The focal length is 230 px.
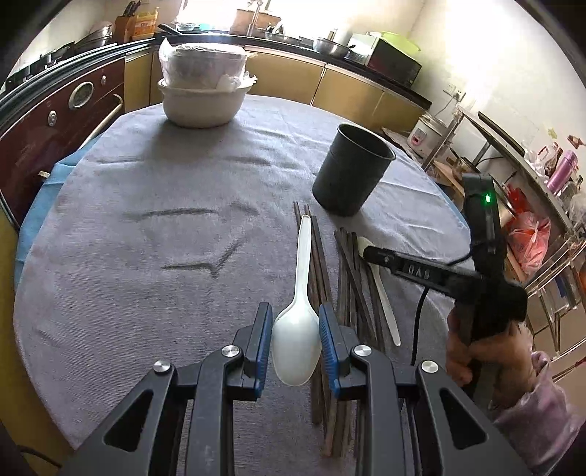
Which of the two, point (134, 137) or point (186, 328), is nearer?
point (186, 328)

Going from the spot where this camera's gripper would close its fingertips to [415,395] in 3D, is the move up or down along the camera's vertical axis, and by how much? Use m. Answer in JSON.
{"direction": "down", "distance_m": 0.018}

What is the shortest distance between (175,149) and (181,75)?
13.1 centimetres

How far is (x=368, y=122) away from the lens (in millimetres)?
1179

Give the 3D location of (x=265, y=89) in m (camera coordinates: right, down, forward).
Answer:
(-0.134, -0.787, 0.883)

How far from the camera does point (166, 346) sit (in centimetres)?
14.2

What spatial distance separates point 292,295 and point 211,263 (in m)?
0.080

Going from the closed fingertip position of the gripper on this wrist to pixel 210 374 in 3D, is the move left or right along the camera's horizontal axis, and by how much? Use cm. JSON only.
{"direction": "left", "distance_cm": 2.8}

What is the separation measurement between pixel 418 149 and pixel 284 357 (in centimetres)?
130.0

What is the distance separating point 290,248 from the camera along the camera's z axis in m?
0.233

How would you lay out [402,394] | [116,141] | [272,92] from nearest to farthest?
1. [402,394]
2. [116,141]
3. [272,92]

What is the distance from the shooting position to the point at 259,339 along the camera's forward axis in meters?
0.088

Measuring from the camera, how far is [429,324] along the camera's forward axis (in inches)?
8.96

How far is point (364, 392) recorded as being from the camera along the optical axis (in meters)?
0.066

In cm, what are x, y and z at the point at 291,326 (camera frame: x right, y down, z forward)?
(-0.1, 4.0, 11.7)

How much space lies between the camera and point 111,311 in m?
0.138

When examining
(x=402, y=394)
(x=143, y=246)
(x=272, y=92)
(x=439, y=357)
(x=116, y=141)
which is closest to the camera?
(x=402, y=394)

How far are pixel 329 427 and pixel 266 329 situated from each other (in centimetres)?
11.8

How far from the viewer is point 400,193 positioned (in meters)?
0.392

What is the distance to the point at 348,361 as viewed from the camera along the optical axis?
0.075 metres

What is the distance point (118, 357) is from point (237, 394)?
0.131 metres

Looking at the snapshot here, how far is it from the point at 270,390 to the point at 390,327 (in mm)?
138

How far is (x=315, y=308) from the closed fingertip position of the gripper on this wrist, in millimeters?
73

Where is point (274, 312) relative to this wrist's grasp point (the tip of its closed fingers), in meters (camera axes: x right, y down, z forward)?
(-0.015, 0.018, 0.057)

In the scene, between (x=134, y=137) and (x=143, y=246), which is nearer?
(x=143, y=246)

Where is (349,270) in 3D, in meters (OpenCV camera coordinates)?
(0.061, 0.020, 0.236)

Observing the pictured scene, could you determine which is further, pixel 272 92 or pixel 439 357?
pixel 272 92
